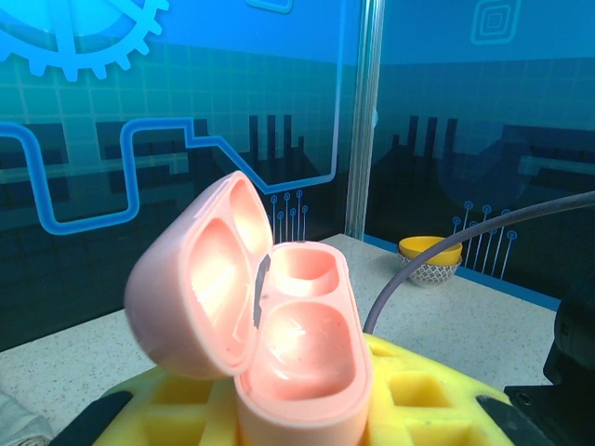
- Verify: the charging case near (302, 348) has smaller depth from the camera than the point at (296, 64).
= Yes
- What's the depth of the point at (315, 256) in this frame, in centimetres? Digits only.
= 9.5
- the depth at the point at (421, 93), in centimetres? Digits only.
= 77.1
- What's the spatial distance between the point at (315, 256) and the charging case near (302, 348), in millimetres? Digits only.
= 34
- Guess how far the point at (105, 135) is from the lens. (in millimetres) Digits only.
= 508
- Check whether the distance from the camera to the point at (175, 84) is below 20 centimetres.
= No
